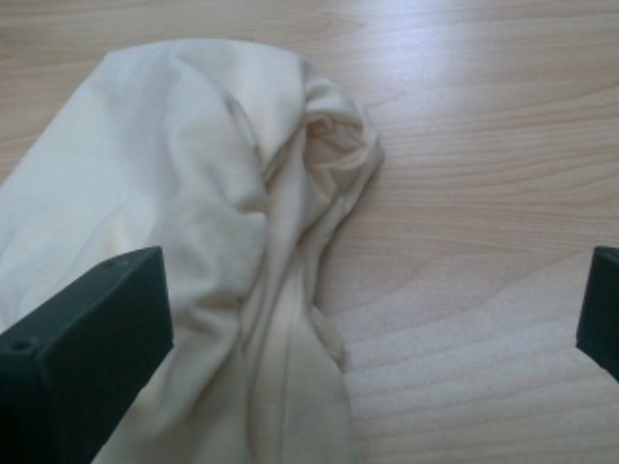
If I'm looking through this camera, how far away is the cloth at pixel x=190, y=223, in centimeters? 10.8 centimeters from the camera.
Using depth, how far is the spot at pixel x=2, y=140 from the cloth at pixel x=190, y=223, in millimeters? I'd say 200 millimeters.
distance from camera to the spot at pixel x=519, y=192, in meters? I'd estimate 0.174 meters.
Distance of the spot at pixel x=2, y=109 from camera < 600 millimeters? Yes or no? Yes.
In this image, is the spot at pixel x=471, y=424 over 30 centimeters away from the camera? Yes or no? No.
